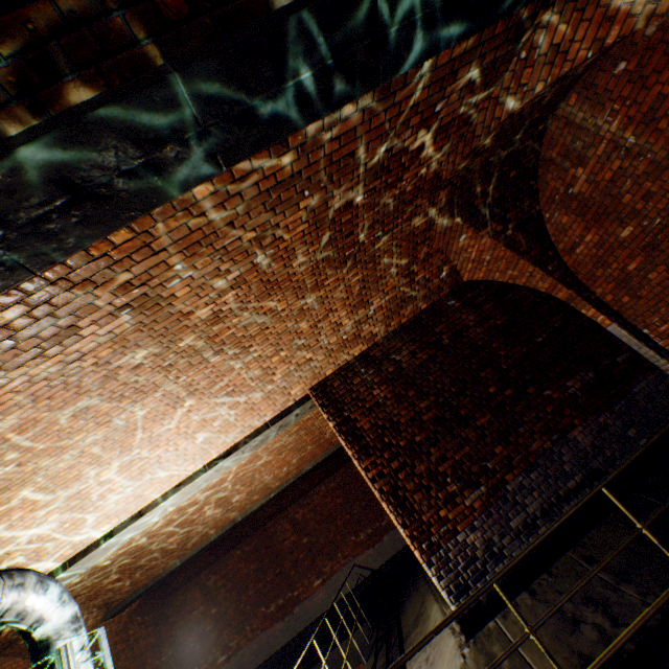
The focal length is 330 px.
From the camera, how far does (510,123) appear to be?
4.09 meters

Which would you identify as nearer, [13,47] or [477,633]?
[13,47]

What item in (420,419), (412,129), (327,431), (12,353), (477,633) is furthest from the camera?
(327,431)

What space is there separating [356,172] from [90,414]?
3.89 metres

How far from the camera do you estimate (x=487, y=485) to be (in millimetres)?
4945

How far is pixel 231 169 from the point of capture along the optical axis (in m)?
2.34

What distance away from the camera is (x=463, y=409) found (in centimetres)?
548

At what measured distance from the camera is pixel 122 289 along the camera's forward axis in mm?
2660

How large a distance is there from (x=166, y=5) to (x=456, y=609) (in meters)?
4.30

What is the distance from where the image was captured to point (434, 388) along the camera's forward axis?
5703 mm

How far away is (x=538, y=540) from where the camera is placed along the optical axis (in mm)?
2779

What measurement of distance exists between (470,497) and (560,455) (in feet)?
4.91

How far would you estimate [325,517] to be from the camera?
13.9m

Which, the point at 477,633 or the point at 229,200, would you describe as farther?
the point at 477,633

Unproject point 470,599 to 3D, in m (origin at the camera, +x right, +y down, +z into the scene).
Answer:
(1.09, 2.12, 2.67)

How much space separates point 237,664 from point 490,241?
16.3m

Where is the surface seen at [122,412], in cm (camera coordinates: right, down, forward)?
(-257, 94, 406)

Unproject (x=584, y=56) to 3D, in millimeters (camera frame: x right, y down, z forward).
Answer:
(2438, -2703, 3258)

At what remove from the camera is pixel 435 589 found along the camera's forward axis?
19.2 ft

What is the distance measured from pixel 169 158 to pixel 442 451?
201 inches

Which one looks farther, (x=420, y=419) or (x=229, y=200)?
(x=420, y=419)

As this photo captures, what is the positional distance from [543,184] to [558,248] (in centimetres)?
115

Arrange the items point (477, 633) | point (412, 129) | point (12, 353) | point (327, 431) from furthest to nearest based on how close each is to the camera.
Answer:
point (327, 431), point (477, 633), point (412, 129), point (12, 353)
